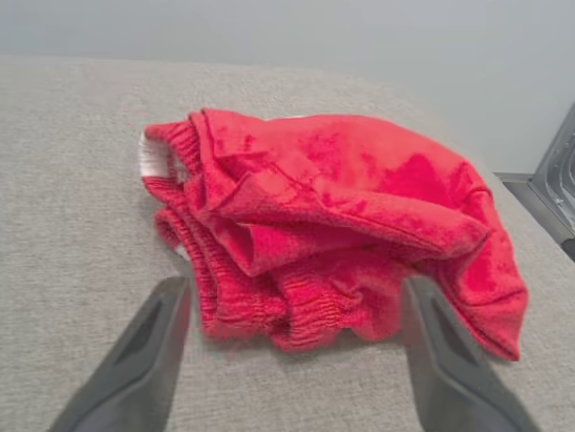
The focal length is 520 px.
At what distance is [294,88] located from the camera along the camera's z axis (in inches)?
15.48

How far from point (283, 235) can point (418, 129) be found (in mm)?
245

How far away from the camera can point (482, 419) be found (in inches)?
2.84

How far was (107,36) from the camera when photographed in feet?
2.15

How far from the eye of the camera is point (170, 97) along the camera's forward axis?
34.0cm

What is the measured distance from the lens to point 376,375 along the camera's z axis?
19.7 cm

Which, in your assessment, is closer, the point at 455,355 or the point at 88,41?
the point at 455,355

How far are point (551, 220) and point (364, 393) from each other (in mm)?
840

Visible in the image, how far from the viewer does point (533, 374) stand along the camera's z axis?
0.702 ft

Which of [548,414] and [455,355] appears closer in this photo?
[455,355]

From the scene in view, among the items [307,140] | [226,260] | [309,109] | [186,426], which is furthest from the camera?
[309,109]

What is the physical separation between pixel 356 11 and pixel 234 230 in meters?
0.60

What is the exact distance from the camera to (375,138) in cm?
25.2

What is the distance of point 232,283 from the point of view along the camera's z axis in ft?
0.59

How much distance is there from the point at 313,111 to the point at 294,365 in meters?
0.21

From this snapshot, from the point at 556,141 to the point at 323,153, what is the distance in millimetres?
822

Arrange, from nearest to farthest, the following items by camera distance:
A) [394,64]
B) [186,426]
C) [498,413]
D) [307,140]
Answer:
[498,413] → [186,426] → [307,140] → [394,64]

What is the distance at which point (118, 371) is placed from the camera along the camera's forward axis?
0.08 metres

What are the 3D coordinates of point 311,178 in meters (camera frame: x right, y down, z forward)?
(0.008, -0.013, 0.175)

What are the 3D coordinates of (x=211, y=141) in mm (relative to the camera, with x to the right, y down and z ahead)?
(-30, -29, 204)

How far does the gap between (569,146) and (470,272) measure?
816 millimetres

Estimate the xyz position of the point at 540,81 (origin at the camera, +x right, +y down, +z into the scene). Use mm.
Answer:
(409, -217, 849)

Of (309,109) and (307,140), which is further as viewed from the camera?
(309,109)
